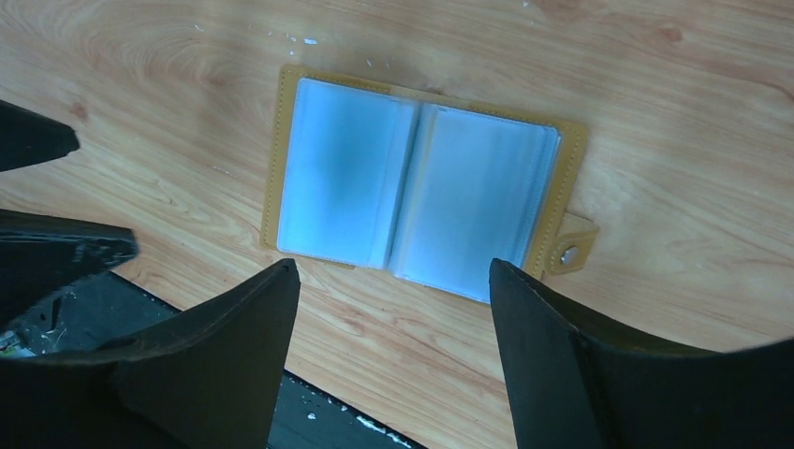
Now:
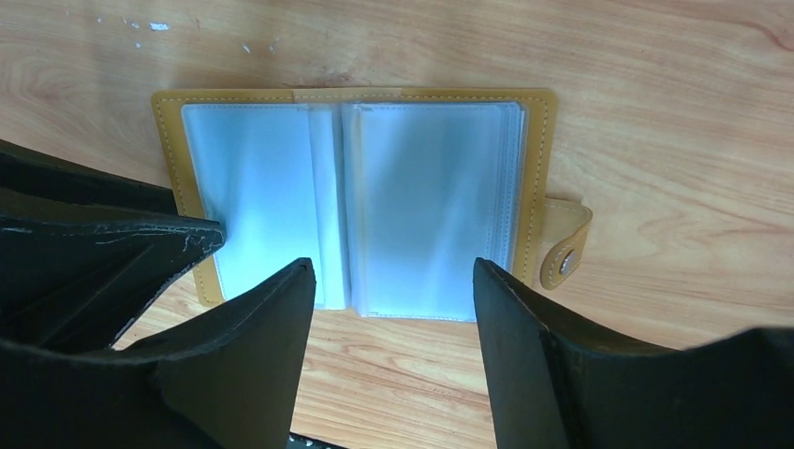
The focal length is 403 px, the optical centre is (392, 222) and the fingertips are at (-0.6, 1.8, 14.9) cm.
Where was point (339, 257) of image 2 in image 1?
[388, 226]
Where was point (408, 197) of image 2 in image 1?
[456, 187]
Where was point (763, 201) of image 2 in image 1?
[784, 236]
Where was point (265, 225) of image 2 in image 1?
[332, 190]
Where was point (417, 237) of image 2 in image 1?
[459, 221]
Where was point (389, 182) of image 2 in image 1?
[443, 173]
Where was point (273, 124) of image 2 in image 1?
[367, 109]
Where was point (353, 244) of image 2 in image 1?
[403, 217]
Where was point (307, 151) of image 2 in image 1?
[387, 135]
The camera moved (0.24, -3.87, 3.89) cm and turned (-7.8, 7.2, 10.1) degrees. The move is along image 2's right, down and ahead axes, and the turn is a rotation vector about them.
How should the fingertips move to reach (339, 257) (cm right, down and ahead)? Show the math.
Match in image 1: (388, 226)
Lens distortion: small
Without the rotation = (388, 226) rotated by (7.8, -7.2, -10.1) degrees = (333, 176)
Disparity in y = 176 - 257 = -81 px
Pixels from centre = 176 - 222 = -46 px
Depth = (focal length * move down - pixels from centre * move ahead) / disparity = (403 * (-3.87) - (-46) * 3.89) / (-81) = (-1559.61 - (-178.94)) / (-81) = -1380.67 / (-81) = 17.0 cm
Right of the camera = (x - centre x) * depth / focal length = (339 - 392) * 17.0 / 403 = -2.2 cm
Down from the camera = (y - centre y) * depth / focal length = (257 - 222) * 17.0 / 403 = 1.5 cm
Offset = (right, down, depth) - fingertips = (-2.2, 1.5, 17.0) - (-0.6, 1.8, 14.9) = (-1.6, -0.3, 2.1) cm
Between the fingers? no
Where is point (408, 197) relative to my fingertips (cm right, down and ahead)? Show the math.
Match in image 1: (456, 187)
Lens distortion: small
Without the rotation = (456, 187) rotated by (7.8, -7.2, -10.1) degrees = (394, 125)
Disparity in y = 125 - 197 = -72 px
Pixels from centre = 125 - 222 = -97 px
Depth = (focal length * move down - pixels from centre * move ahead) / disparity = (403 * (-3.87) - (-97) * 3.89) / (-72) = (-1559.61 - (-377.33)) / (-72) = -1182.28 / (-72) = 16.4 cm
Right of the camera = (x - centre x) * depth / focal length = (408 - 392) * 16.4 / 403 = 0.7 cm
Down from the camera = (y - centre y) * depth / focal length = (197 - 222) * 16.4 / 403 = -1.0 cm
Offset = (right, down, depth) - fingertips = (0.7, -1.0, 16.4) - (-0.6, 1.8, 14.9) = (1.3, -2.8, 1.5) cm
Between the fingers? no
